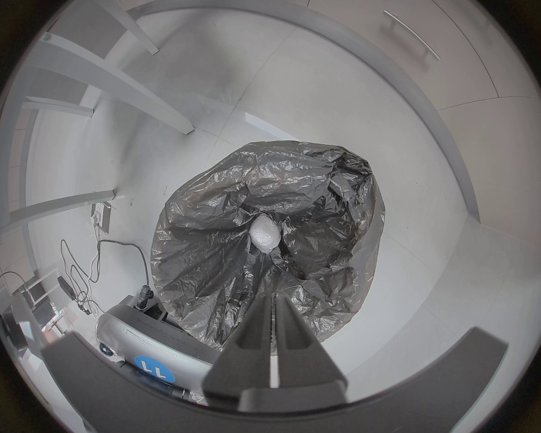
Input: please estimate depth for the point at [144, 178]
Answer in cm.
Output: Depth: 31.6 cm.
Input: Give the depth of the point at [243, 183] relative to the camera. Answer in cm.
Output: Close to 9.8 cm.
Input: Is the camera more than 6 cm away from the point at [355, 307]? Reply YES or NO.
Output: YES
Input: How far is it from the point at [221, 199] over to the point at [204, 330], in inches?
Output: Straight line: 6.0 in.
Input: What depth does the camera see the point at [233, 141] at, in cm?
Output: About 31.8 cm.
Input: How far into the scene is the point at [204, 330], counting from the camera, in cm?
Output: About 13.4 cm from the camera.
